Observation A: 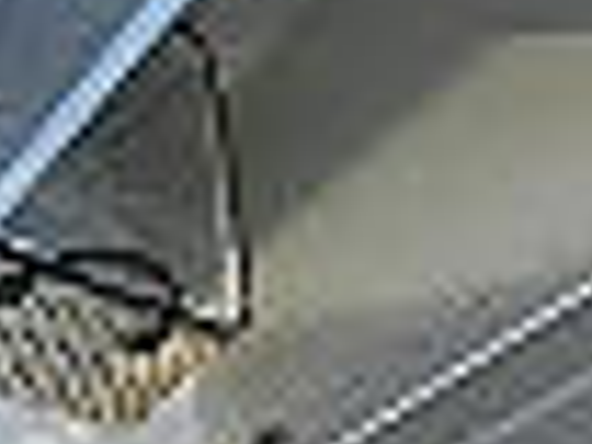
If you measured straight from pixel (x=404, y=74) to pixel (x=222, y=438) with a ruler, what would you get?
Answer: 38.6 cm
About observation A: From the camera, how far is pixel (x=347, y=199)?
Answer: 95.7 cm
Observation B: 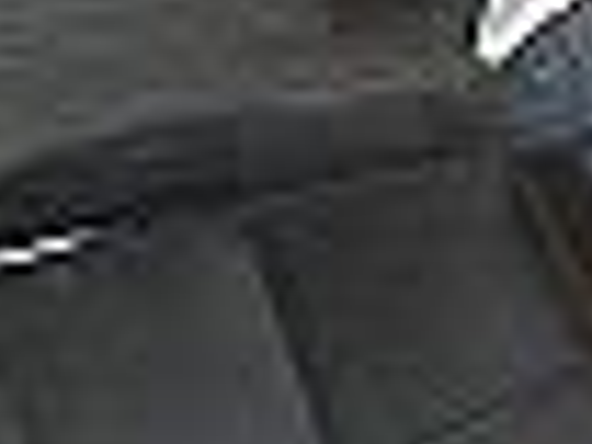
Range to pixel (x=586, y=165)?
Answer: 56.6 cm
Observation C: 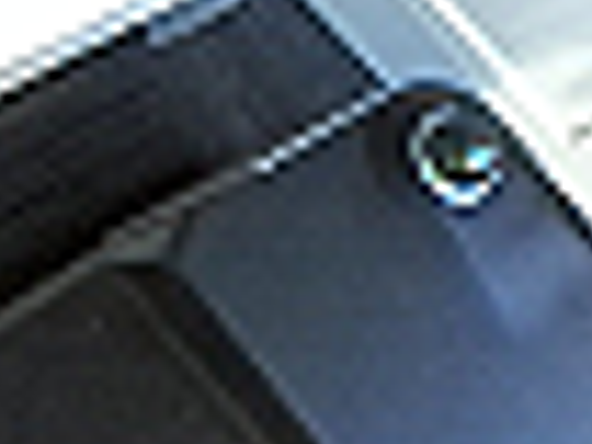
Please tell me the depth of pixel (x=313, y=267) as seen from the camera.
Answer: 55.1 cm
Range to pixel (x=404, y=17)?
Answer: 83.5 cm
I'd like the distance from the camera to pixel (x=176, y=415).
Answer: 52.7 cm
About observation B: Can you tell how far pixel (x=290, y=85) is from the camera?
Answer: 83.0 cm
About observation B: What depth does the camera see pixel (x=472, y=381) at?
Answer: 52.8 cm
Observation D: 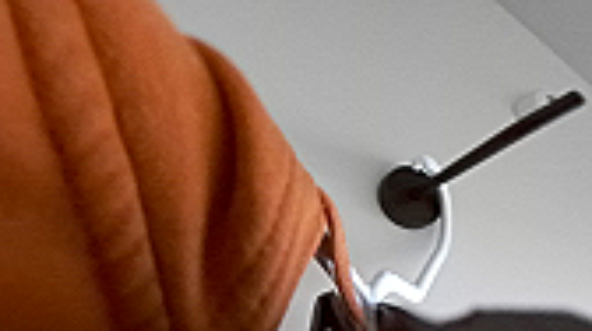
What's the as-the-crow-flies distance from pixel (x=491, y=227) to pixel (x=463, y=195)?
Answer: 2.5 cm
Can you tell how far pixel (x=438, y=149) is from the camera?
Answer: 21.0 cm
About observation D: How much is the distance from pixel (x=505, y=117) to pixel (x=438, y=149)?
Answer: 7.0 cm
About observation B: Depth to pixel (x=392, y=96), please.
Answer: 86.0 cm
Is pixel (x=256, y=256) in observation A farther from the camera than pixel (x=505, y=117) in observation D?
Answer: yes
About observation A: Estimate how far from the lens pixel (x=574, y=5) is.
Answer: 82.7 cm
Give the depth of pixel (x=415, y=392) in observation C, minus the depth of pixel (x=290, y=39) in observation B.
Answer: -29.9 cm
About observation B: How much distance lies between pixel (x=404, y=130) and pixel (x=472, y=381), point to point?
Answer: 36.1 cm
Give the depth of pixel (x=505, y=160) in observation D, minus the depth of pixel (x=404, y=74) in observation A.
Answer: -73.6 cm
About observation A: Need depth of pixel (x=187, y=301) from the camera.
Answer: 85.7 cm
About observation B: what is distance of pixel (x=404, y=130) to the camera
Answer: 85.4 cm
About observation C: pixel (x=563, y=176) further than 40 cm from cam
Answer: yes
